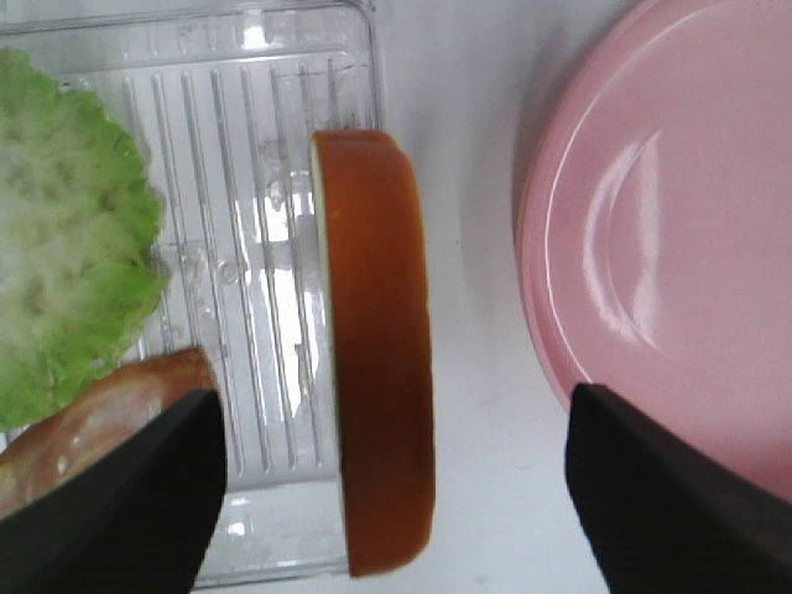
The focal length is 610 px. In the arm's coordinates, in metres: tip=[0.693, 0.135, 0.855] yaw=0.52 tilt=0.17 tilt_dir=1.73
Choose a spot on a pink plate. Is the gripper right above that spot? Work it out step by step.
Pink plate: at (656, 219)
Where the gripper would land: (393, 430)
Gap right in the picture ~ 0.115 m
Gap up in the picture ~ 0.028 m
Picture right, in the arm's axes = (cos(yaw), sin(yaw)) = (cos(0.52), sin(0.52)) = (0.868, 0.497)
Picture up, in the arm's axes = (-sin(yaw), cos(yaw)) = (-0.497, 0.868)
Move = gap right * picture right + gap up * picture up = 0.115 * (0.868, 0.497) + 0.028 * (-0.497, 0.868) = (0.086, 0.081) m
Target = tip + move = (0.693, 0.135) + (0.086, 0.081) = (0.779, 0.216) m
Length of the move = sqrt(0.086**2 + 0.081**2) = 0.118 m
Lined up (within 0.02 m)? 0.118 >= 0.02, so no
